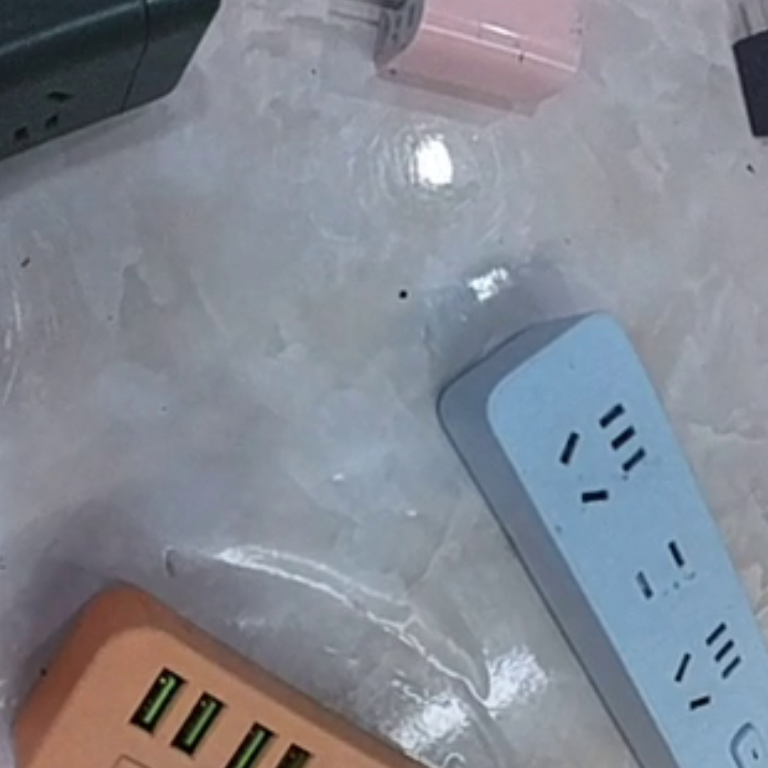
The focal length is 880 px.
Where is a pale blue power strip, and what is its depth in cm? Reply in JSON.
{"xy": [558, 427], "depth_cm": 19.8}
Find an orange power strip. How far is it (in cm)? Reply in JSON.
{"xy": [174, 761], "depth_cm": 15.6}
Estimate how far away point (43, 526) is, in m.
0.165
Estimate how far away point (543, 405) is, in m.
0.195
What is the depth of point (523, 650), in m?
0.233
